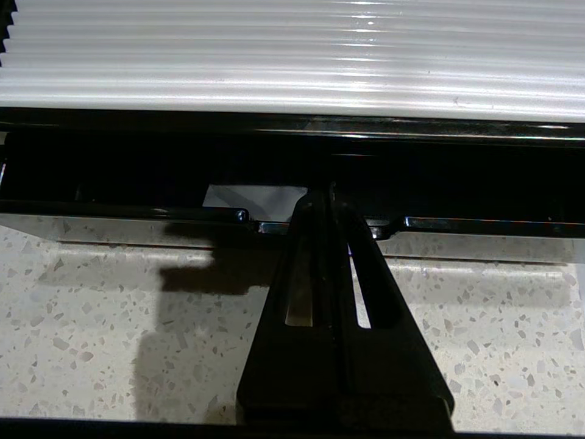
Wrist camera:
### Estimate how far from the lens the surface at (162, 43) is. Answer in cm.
11.4 centimeters.

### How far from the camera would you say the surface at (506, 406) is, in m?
0.147 meters.

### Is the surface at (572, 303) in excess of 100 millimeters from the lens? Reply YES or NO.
YES.

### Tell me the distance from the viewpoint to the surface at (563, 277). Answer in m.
0.161 meters.

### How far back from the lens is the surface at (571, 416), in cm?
14.5 centimeters.

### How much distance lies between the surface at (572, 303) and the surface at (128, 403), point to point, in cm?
18.1 centimeters.

